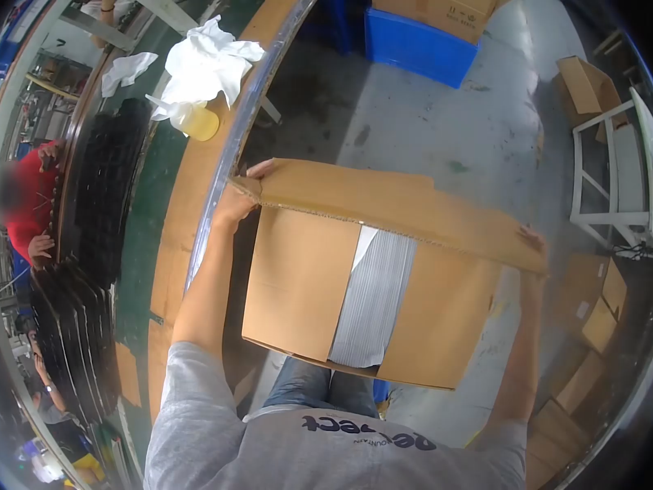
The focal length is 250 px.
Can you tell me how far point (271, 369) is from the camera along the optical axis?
1.258 m

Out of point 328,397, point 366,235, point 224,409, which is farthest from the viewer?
point 328,397

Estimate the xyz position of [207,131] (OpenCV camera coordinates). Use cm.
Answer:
(-23.9, -23.5, 43.5)

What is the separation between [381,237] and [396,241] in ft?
0.105

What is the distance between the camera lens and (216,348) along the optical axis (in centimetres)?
28.6

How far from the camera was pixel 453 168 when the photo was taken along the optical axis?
1.027m

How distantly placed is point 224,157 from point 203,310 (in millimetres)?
293

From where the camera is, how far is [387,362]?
0.480m

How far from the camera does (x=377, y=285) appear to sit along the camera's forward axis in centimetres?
48.4

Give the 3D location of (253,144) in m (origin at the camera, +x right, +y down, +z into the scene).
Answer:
(-0.371, -0.523, 1.180)

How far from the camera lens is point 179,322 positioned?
0.276 meters

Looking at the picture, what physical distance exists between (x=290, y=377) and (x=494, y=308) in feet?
3.748

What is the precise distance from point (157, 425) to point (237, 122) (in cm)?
49.9

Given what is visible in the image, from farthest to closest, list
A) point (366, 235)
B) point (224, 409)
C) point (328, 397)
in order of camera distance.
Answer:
1. point (328, 397)
2. point (366, 235)
3. point (224, 409)

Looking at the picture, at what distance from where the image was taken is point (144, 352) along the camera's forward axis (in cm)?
52.2

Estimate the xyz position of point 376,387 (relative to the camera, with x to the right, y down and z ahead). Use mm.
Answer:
(200, 546, 842)

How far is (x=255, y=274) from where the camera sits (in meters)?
0.516

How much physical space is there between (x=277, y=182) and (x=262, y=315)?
0.296 meters

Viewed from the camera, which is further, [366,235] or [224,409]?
[366,235]

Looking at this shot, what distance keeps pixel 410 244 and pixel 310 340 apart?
0.286 m

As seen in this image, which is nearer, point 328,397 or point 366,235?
point 366,235

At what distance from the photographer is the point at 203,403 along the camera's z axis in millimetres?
183
